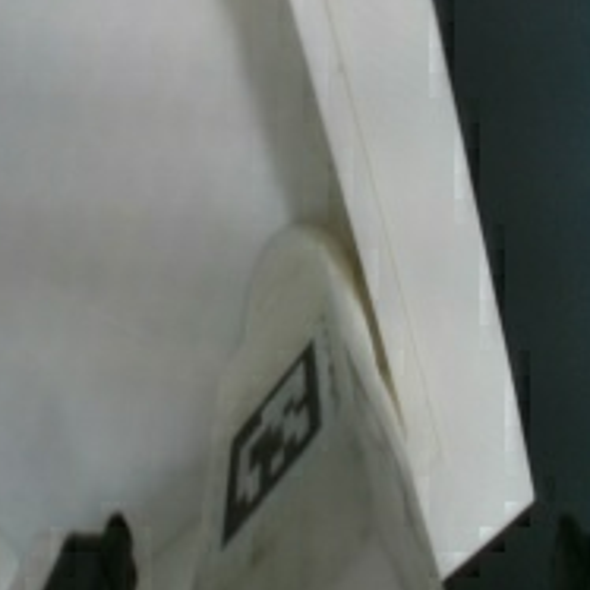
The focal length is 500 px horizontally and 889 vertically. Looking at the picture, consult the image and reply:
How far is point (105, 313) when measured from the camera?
0.14m

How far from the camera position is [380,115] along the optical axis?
0.359ft

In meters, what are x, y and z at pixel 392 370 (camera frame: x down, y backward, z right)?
(0.010, -0.121, 0.024)

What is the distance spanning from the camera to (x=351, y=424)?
7.2cm

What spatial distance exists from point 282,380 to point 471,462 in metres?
0.06

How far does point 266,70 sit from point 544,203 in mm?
84

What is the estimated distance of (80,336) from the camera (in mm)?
145

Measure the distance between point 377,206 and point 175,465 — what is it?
0.08 metres

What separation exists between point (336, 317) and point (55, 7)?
0.284 feet

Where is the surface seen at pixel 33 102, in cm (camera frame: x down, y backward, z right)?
(-2.8, -13.2, -6.8)

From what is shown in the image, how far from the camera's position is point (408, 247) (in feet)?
0.38

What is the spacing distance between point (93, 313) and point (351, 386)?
91mm

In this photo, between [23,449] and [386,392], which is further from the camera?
[23,449]

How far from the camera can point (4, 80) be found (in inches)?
5.15

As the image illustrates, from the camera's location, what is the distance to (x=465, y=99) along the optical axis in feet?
0.46

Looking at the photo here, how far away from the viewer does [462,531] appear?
13.1 cm

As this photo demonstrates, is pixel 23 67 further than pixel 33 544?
No

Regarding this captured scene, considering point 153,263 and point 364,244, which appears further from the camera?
point 153,263

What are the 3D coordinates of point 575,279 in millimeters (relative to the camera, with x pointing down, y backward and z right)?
(-3, -150, 86)

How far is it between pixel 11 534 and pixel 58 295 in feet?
0.15

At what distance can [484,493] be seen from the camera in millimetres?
129
